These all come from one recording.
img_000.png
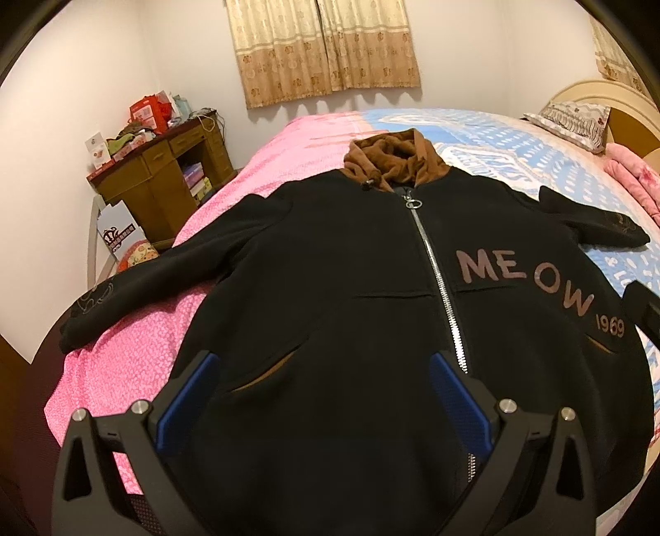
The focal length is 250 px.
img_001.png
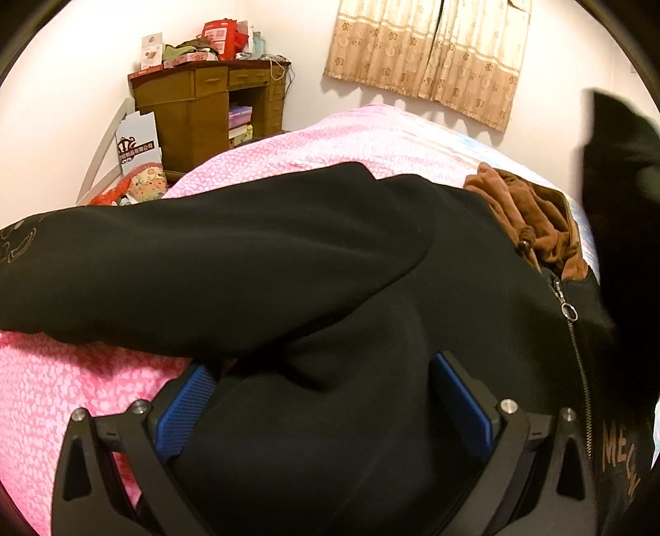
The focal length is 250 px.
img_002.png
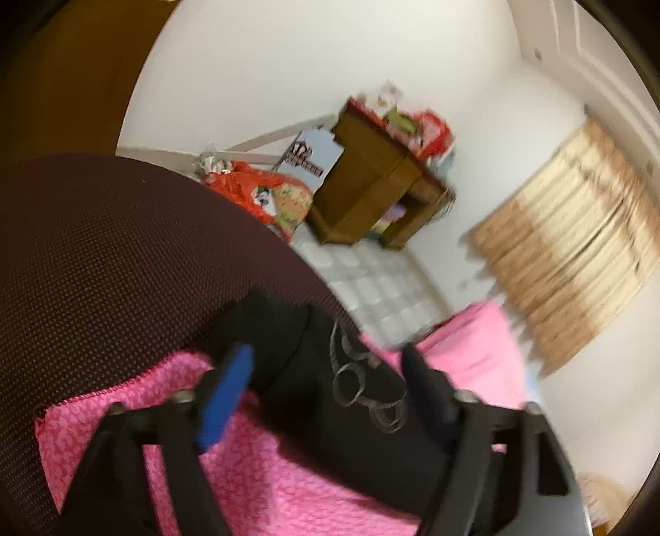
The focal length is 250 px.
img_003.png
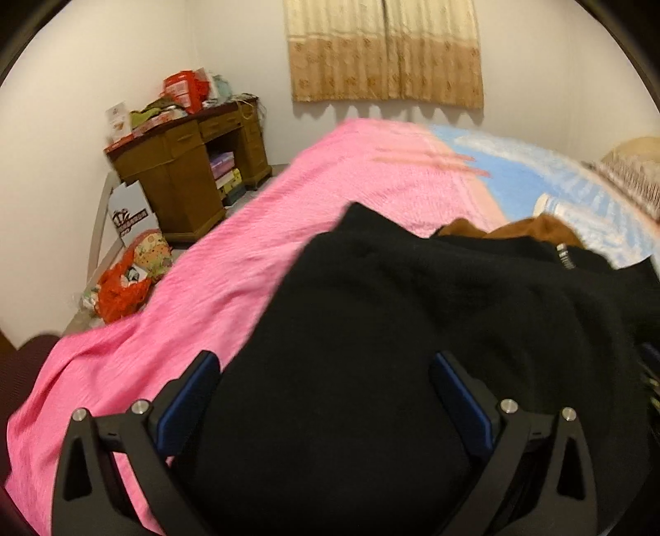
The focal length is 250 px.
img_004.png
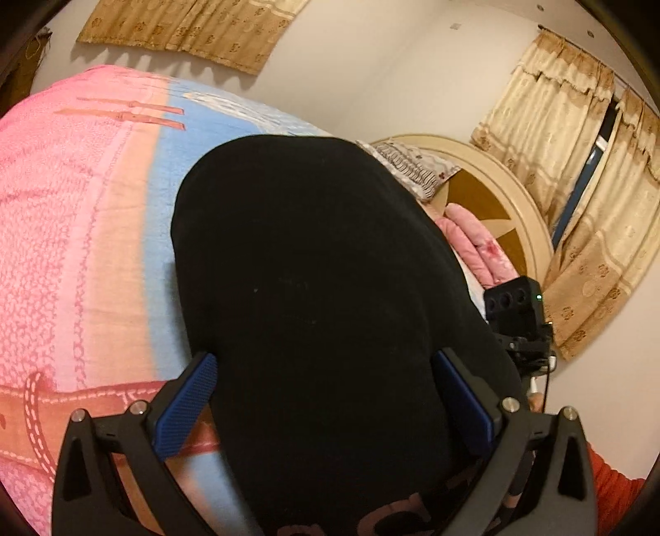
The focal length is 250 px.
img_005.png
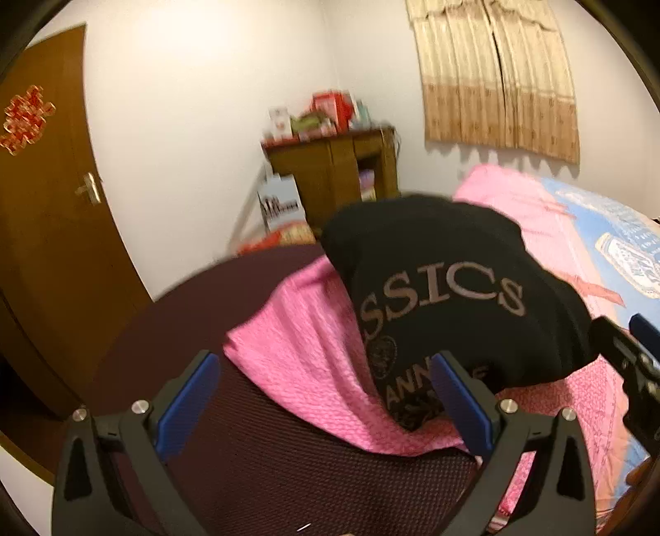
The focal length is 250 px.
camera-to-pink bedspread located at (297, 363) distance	256 mm
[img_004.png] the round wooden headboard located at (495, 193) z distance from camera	1077 mm
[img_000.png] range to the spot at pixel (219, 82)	1558 mm
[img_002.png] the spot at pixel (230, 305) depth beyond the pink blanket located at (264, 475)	62 mm
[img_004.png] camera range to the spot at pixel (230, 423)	92 mm
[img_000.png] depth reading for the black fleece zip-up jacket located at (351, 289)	237 mm
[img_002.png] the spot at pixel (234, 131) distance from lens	1111 mm
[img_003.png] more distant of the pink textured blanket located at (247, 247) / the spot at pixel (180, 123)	the spot at pixel (180, 123)
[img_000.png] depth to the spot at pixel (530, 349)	153 mm
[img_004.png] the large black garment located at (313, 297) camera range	101 mm
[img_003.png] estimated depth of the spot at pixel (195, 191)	1257 mm
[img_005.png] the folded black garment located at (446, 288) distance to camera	174 mm
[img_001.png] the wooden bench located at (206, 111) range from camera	1022 mm
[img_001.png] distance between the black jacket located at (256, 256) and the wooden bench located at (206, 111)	1416 mm
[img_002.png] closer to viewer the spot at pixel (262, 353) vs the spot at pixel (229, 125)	the spot at pixel (262, 353)
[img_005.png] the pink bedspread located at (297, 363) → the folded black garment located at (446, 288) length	165 mm
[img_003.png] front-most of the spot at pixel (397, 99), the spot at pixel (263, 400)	the spot at pixel (263, 400)
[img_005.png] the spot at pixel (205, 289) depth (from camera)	408 mm
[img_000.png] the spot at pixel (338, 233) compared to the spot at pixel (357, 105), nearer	the spot at pixel (338, 233)
